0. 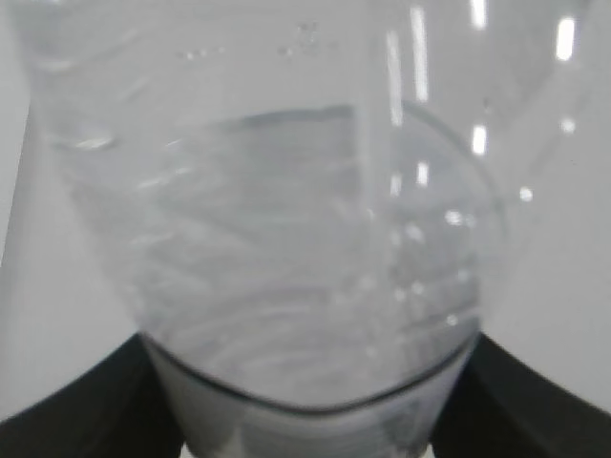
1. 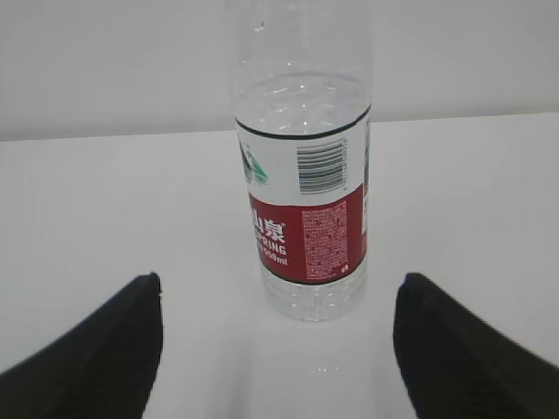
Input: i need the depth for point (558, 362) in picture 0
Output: Looks like 29.2cm.
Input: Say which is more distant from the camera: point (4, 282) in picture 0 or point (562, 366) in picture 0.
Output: Point (4, 282) in picture 0 is the more distant one.
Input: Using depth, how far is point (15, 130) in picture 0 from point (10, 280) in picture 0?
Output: Around 11.8cm.
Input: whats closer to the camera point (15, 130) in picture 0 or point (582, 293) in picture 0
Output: The nearer one is point (582, 293) in picture 0.
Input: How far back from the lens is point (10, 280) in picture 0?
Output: It's about 34.2cm away.
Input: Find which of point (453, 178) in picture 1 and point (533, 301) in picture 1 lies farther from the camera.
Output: I'd go with point (453, 178) in picture 1.
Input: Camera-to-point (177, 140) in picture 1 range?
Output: Somewhere near 45.1cm.
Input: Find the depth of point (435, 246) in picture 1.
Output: Roughly 30.3cm.
